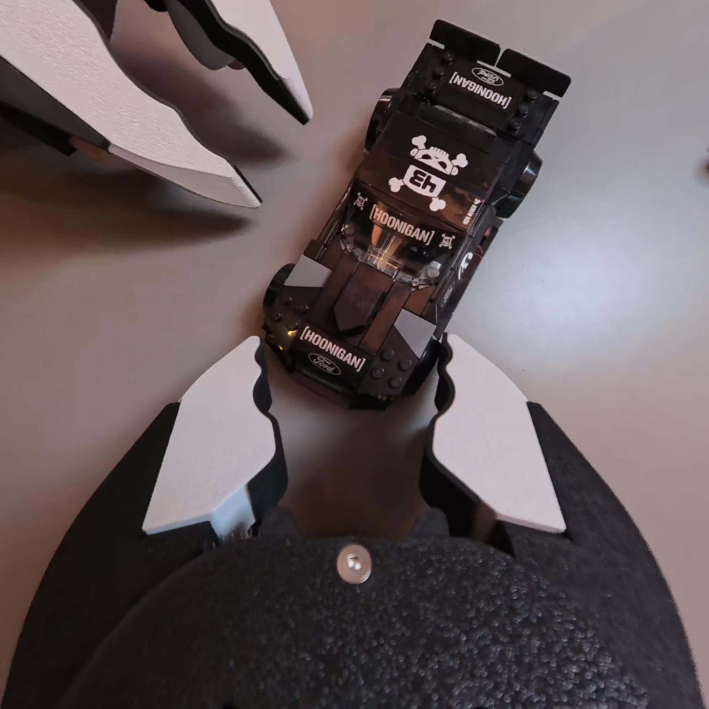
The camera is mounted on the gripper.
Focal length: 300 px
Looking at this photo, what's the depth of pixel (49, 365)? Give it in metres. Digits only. 0.155
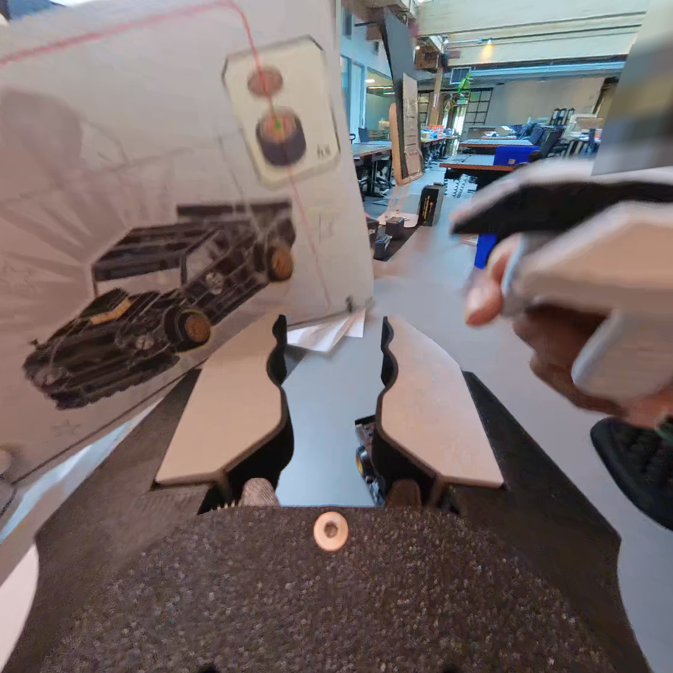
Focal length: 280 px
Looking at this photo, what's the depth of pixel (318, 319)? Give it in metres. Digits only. 0.159
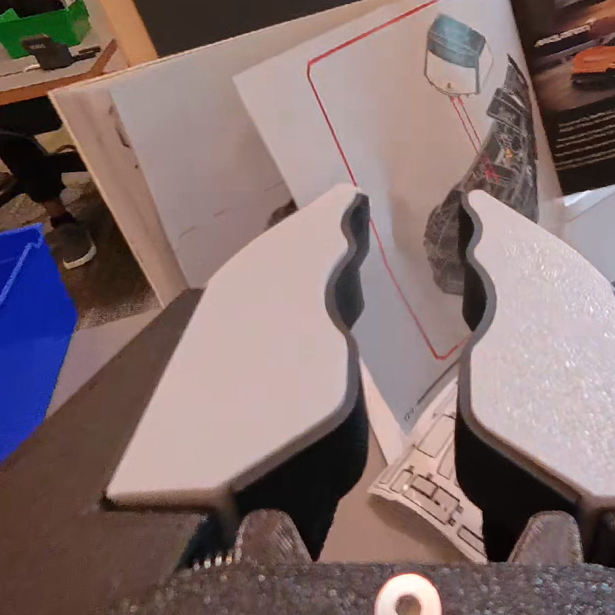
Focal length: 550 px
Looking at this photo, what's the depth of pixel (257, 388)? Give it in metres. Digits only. 0.080
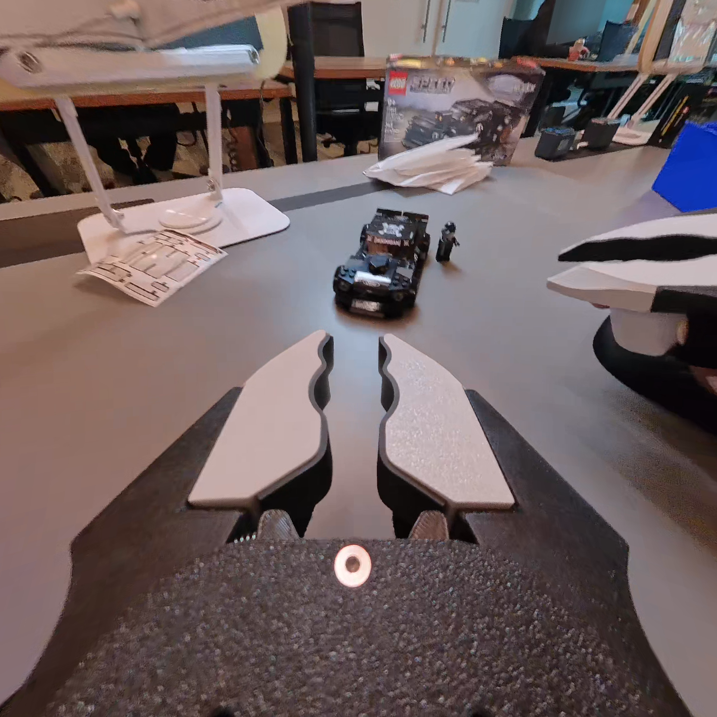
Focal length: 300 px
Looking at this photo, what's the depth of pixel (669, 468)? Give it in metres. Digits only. 0.189
